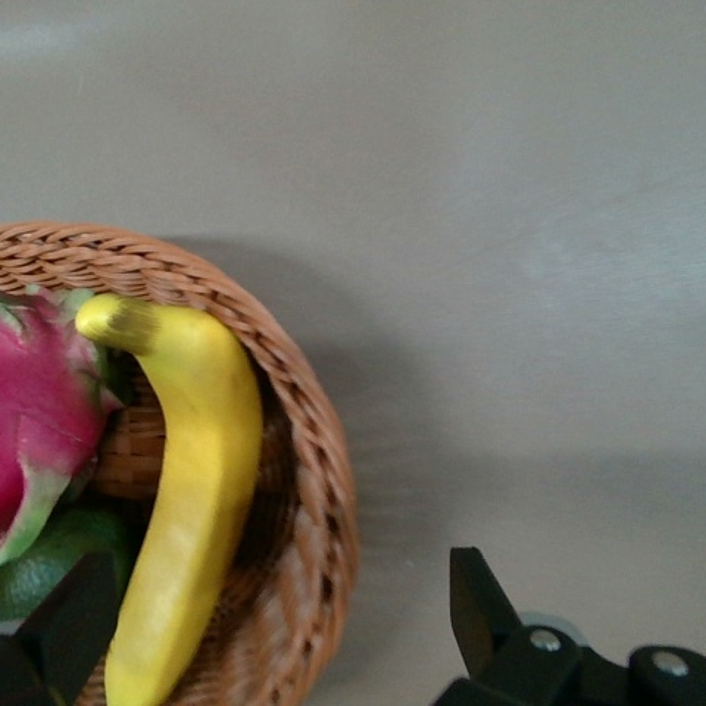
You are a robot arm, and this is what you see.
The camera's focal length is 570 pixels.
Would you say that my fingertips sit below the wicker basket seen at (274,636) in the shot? no
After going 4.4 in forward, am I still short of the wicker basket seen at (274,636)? no
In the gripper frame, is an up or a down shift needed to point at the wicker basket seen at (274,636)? down
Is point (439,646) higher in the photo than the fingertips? no
